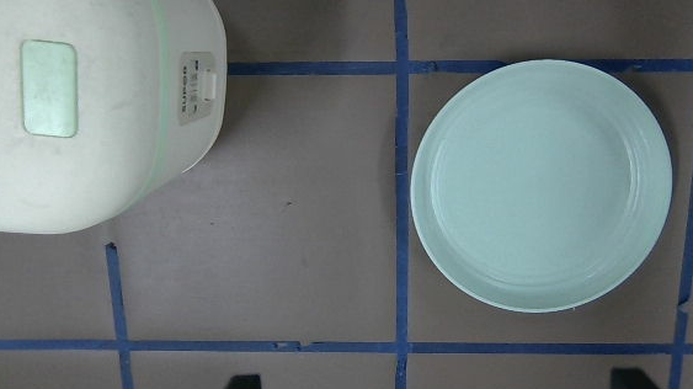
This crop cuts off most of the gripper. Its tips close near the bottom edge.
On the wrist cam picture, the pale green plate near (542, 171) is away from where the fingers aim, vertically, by 4 cm up.
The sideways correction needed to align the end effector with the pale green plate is 11 cm right.
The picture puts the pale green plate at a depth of 45 cm.
